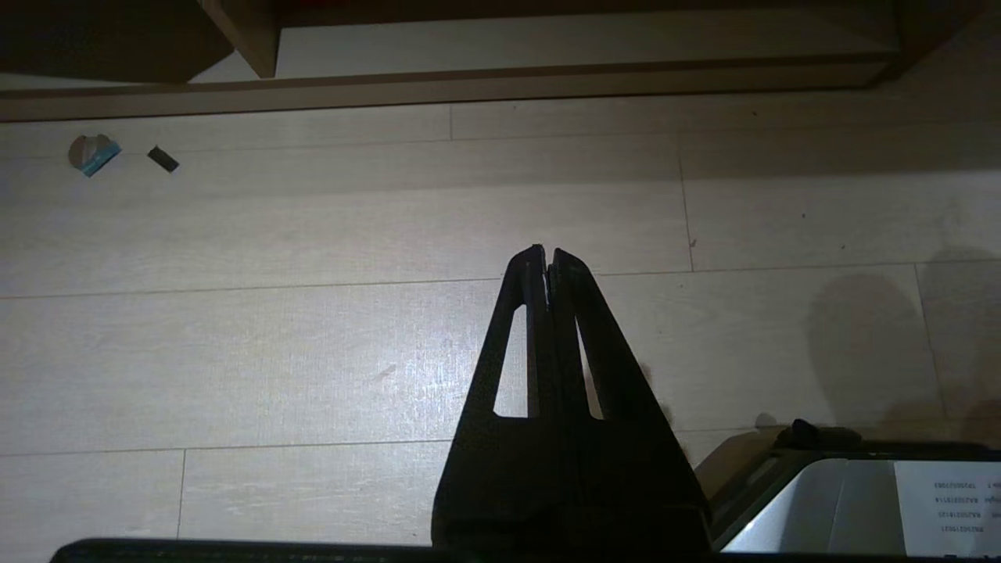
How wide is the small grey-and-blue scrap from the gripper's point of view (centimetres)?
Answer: 6.2
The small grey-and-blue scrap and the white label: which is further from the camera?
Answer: small grey-and-blue scrap
